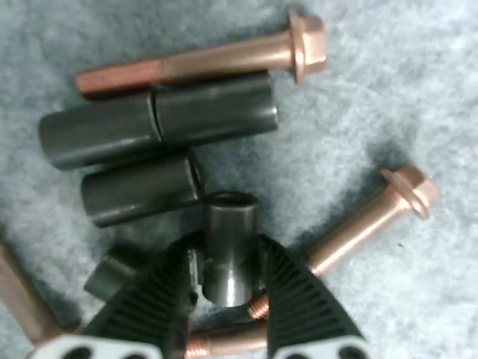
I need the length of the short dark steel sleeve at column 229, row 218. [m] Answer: ~0.035 m.
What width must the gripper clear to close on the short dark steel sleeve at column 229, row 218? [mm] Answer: ~16 mm.
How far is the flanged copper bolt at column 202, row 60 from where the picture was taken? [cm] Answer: ~9.4 cm.
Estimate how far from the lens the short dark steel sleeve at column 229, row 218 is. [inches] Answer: ~3.8 in.
